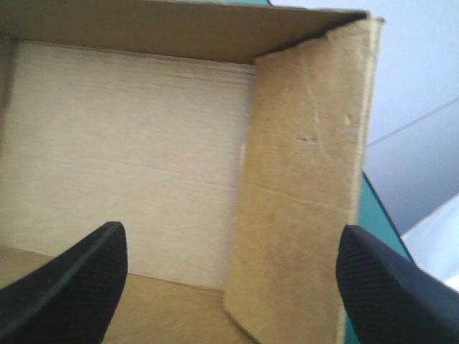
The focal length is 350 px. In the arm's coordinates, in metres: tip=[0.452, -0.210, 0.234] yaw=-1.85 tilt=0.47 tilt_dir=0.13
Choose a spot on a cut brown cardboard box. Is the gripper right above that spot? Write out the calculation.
Cut brown cardboard box: pixel (139, 104)
Spot straight below the gripper: (268, 211)
Gap right in the picture ≈ -0.108 m
Gap up in the picture ≈ 0.086 m
Picture right, in the arm's axes = (cos(yaw), sin(yaw)) = (cos(-1.85), sin(-1.85)) = (-0.276, -0.961)
Picture up, in the arm's axes = (-sin(yaw), cos(yaw)) = (0.961, -0.276)
Move = gap right × picture right + gap up × picture up = -0.108 × (-0.276, -0.961) + 0.086 × (0.961, -0.276) = (0.112, 0.080) m
Goal = tip + move = (0.452, -0.210) + (0.112, 0.080) = (0.564, -0.130) m
Distance to move = √(0.112² + 0.080²) = 0.138 m
Lined up (within 0.02 m)? 0.138 ≥ 0.02, so no
